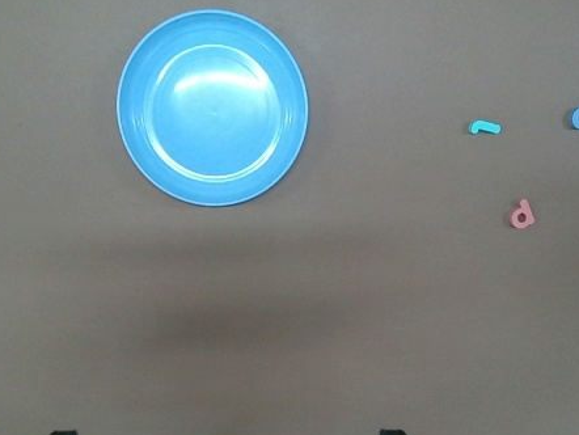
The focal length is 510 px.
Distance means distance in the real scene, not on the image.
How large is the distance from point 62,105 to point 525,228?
0.54 m

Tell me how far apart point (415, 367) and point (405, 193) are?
0.22 metres

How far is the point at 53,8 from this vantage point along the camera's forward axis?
1.707 feet

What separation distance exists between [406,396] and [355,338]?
0.339ft

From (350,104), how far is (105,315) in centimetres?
36.6

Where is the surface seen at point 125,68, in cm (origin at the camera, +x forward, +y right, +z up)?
(51.3, -16.6, 15.0)

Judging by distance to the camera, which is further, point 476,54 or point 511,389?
point 511,389

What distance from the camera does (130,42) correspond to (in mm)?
534

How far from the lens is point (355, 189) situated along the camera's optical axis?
0.58 metres

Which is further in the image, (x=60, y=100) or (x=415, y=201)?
(x=415, y=201)

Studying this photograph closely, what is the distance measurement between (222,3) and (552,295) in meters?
0.51

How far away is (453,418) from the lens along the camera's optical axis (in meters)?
0.64

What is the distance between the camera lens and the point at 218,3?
538mm

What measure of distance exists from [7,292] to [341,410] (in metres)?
0.42

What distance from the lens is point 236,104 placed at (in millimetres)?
550

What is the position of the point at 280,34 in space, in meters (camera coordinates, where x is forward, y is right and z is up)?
(0.550, -0.010, 0.193)

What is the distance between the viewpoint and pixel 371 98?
0.57m

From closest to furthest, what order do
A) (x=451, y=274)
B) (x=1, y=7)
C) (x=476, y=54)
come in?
(x=1, y=7) < (x=476, y=54) < (x=451, y=274)

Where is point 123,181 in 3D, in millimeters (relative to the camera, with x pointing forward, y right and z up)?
(554, -183, 39)

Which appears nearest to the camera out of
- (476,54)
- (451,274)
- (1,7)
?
(1,7)

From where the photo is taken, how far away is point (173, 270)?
22.57 inches

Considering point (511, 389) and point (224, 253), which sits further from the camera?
point (511, 389)

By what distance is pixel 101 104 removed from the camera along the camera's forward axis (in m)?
0.54
